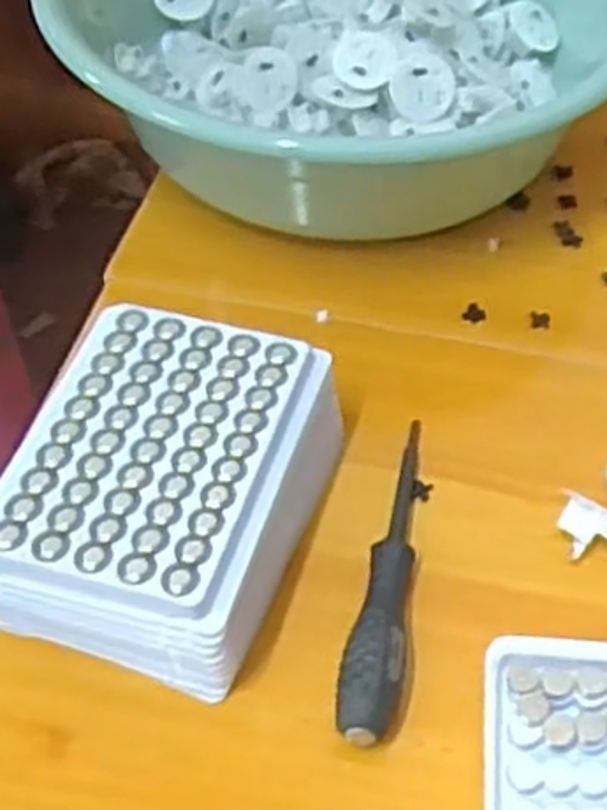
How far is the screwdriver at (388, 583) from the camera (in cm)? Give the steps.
Edge pixels: (414, 420), (359, 747)
Physical size across the view ≈ 12.8 cm
Size in the image = √((414 − 359)² + (747 − 420)²) = 332 px
Focal length ≈ 1090 px
Distance = focal length × physical size / size in the image = 1090 × 12.8 / 332 = 42.0 cm
